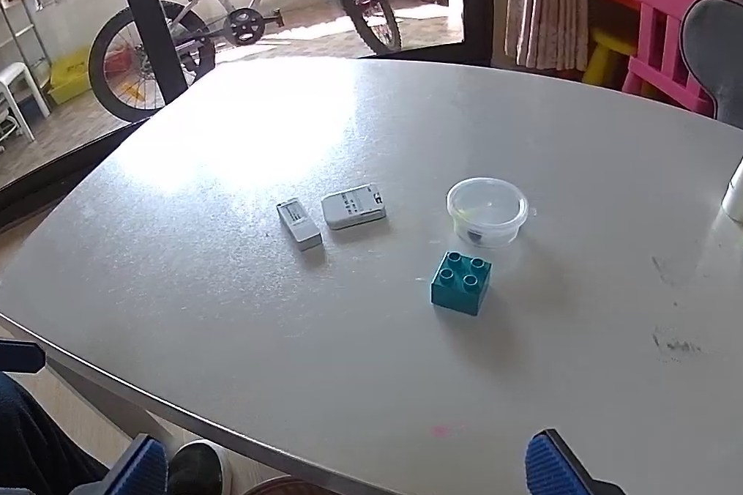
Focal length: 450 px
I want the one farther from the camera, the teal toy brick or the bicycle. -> The bicycle
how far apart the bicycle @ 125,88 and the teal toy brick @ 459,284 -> 1.691m
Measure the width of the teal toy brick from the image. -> 0.033m
